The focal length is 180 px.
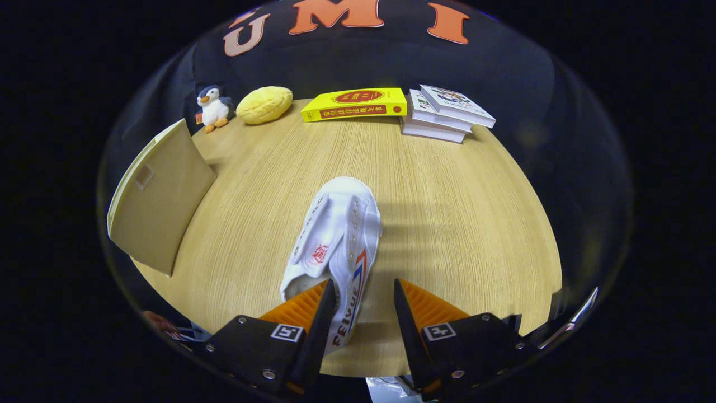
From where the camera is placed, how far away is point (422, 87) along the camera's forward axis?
428mm

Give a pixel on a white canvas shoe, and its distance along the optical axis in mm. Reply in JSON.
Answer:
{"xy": [336, 234], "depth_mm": 157}

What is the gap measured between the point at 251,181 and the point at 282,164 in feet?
0.222

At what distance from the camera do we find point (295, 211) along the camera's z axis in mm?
249

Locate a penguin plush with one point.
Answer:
(212, 107)

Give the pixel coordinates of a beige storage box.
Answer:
(160, 195)

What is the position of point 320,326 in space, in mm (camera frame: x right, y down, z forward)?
(-26, 80, 86)

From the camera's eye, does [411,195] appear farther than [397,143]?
No

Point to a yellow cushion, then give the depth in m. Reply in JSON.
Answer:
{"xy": [263, 104], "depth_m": 0.360}

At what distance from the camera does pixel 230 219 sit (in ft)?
0.789

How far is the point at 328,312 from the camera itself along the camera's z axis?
0.108 m

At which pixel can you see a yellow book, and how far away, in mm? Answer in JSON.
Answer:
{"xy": [356, 103], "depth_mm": 367}

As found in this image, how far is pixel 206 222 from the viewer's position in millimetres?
235

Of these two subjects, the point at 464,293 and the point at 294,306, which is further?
the point at 464,293

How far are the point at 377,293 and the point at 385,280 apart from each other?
0.065 ft

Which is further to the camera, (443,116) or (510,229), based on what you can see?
(443,116)

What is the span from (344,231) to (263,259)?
0.133m

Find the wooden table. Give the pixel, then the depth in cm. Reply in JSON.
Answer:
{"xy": [458, 212], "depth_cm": 25.6}

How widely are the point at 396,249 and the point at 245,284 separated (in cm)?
20.5

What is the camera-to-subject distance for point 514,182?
31.1 centimetres

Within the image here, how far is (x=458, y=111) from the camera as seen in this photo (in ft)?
1.062

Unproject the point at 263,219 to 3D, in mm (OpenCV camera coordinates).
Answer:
(-148, 18, 241)

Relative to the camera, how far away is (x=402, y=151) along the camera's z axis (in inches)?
13.44
